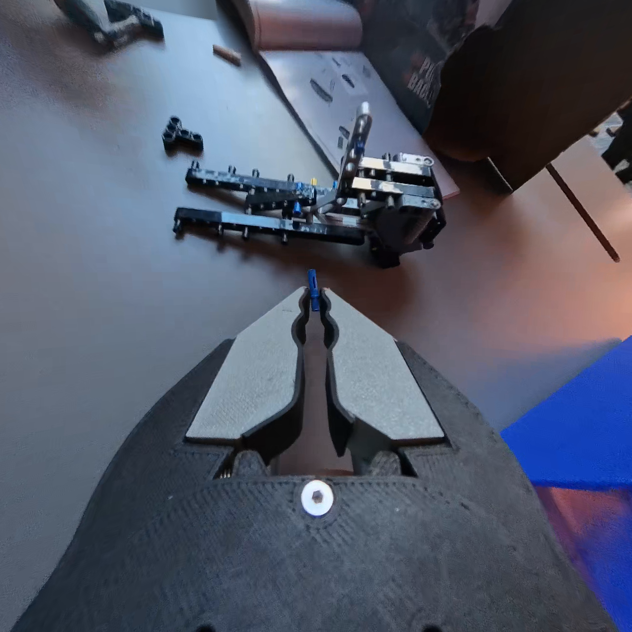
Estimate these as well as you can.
Input: Where along the depth axis is the spot at pixel (90, 73), counting from the camera? [millimetres] Don't use digits.
Output: One hundred eighty millimetres
Input: Of the spot at pixel (580, 260) and the spot at pixel (623, 160), which lies nearer to the camera?
Output: The spot at pixel (580, 260)
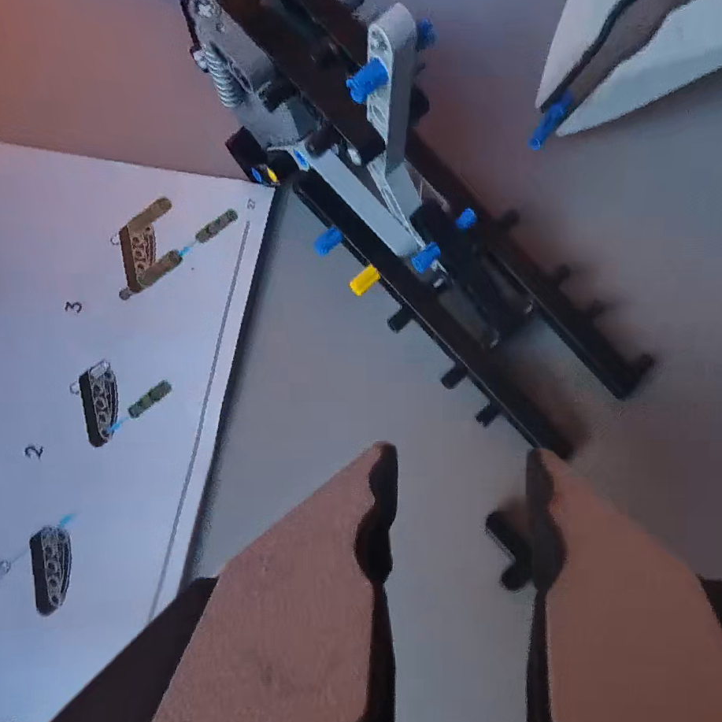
Input: Where along the depth axis is the spot at pixel (175, 547), counting from the camera? [millimetres] Don't use digits.
Output: Two hundred millimetres
Input: Of the spot at pixel (671, 708) and the spot at pixel (268, 248), which lies nearer to the camera?
Output: The spot at pixel (671, 708)
